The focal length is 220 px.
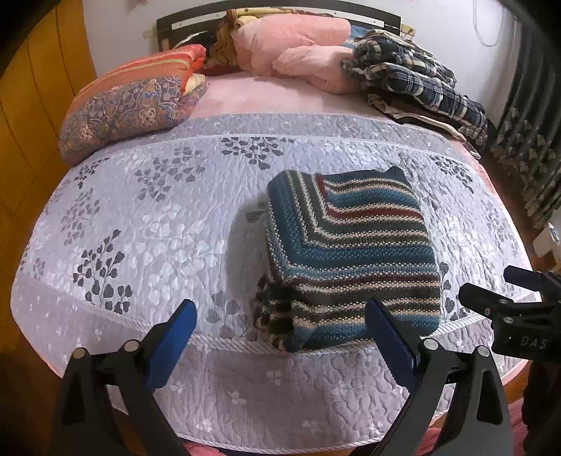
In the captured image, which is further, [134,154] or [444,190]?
[134,154]

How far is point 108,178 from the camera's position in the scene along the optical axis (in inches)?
17.83

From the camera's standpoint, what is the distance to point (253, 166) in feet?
1.468

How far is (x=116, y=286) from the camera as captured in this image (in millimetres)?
291

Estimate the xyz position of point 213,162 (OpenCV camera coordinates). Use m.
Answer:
(-0.154, -0.174, 0.456)

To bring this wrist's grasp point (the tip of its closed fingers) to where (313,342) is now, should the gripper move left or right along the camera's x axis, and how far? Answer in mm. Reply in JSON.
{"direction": "right", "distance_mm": 38}

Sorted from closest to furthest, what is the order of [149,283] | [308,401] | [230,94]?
[308,401] < [149,283] < [230,94]

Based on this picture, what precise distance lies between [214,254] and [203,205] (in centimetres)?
11.0

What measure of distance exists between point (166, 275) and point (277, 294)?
18.9 cm

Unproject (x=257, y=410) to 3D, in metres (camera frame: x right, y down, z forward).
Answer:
(-0.029, 0.216, 0.205)

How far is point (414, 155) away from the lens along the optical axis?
490mm

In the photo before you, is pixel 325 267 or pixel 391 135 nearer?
pixel 325 267

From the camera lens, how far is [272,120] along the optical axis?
0.571m

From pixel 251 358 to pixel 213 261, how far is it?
0.520 feet

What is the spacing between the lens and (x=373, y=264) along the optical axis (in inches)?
9.96

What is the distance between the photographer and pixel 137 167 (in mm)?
469

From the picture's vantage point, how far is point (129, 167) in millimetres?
475

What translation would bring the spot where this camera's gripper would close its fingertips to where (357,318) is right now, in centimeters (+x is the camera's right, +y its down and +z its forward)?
(8.8, 5.7, 9.1)

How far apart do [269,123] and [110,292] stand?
57.9 centimetres

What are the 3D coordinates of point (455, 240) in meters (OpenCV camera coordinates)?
(0.368, 0.005, 0.337)

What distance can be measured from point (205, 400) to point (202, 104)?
90.0 centimetres

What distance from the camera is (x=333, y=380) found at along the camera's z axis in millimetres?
227

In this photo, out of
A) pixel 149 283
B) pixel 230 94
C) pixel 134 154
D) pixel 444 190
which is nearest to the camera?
pixel 149 283

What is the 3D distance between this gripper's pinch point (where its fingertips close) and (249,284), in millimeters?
183

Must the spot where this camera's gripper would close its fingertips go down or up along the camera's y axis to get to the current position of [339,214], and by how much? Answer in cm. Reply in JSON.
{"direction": "up", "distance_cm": 7.0}

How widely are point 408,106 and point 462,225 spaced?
48.2cm

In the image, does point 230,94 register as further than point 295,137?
Yes
